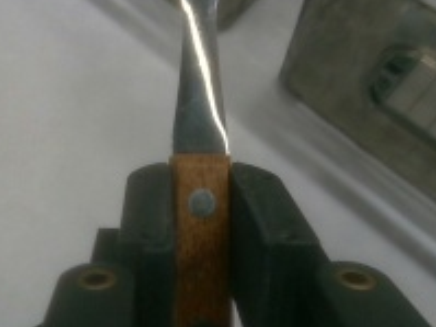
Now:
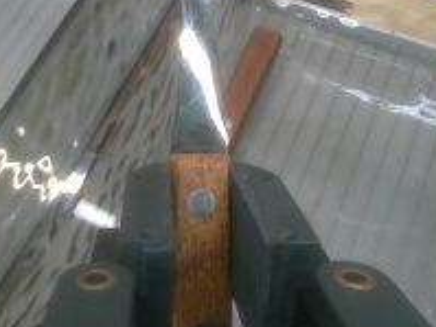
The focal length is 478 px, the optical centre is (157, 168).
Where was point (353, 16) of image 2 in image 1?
out of view
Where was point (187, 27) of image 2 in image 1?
moved
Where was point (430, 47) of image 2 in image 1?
out of view
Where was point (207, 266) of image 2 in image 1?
moved
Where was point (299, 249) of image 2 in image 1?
on the gripper
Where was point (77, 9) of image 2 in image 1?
out of view
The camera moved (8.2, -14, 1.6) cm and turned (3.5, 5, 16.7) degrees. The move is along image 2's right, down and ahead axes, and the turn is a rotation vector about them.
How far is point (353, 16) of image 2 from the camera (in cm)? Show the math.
Same point in image 1: out of view, so can't triangulate
Estimated depth ≈ 25.9 cm
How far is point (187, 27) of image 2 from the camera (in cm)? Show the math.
Same point in image 1: it moved, so can't triangulate
Estimated depth ≈ 9.8 cm
